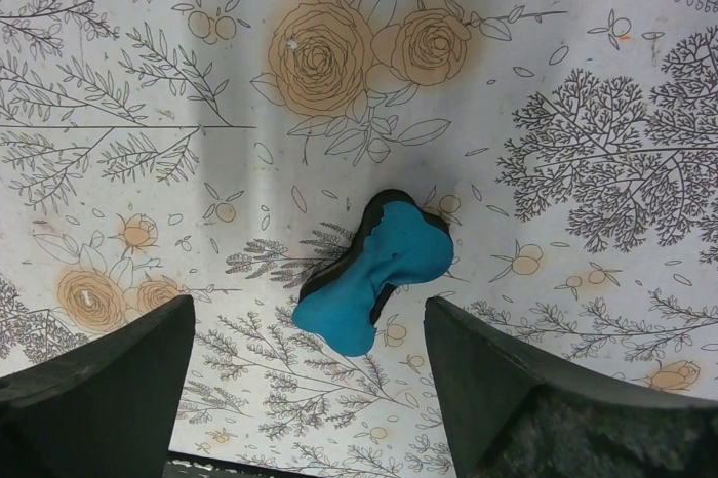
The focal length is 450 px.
left or right the blue eraser at 374,272 ... right
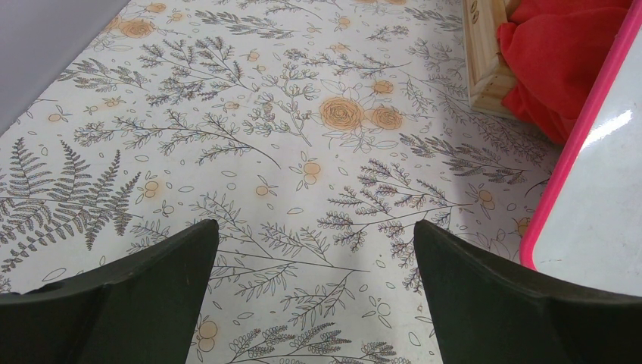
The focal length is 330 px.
left or right the whiteboard at 606,197 ... right
